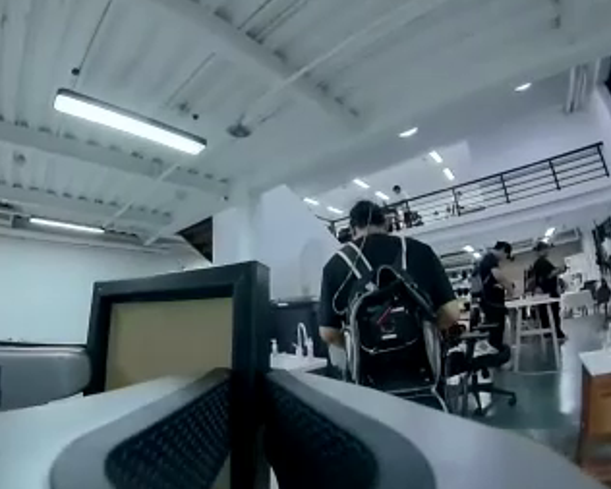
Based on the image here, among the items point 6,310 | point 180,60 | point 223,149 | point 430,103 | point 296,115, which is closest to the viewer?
point 180,60

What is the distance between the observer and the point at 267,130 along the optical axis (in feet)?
8.699

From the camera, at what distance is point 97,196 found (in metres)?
3.569

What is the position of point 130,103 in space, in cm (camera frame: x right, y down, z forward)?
(-139.6, -116.2, 195.8)

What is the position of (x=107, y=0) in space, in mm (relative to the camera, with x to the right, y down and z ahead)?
(-1043, -1364, 1079)

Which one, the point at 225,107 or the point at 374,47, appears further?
the point at 225,107

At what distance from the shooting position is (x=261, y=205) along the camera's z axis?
378.8 cm

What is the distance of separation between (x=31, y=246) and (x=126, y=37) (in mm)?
4540

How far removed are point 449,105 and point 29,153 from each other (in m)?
4.147

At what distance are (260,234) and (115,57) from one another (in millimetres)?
2364

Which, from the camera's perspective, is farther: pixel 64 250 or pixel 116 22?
pixel 64 250

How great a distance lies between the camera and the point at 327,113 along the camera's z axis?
2195 millimetres

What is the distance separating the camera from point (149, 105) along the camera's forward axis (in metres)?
2.030

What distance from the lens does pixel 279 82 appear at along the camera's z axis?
70.20 inches

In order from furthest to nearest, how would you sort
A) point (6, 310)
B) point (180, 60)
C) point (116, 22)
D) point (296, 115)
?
1. point (6, 310)
2. point (296, 115)
3. point (180, 60)
4. point (116, 22)

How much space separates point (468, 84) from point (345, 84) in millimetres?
962

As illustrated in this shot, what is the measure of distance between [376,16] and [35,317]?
616.0cm

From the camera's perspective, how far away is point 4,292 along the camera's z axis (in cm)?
334.6

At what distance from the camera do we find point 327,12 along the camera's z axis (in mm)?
1480

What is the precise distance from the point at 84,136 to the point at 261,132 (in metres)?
1.768

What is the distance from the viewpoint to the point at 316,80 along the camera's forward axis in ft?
6.839

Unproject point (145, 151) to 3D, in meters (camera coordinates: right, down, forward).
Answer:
(-1.671, -0.992, 2.711)

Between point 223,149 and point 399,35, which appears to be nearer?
point 399,35
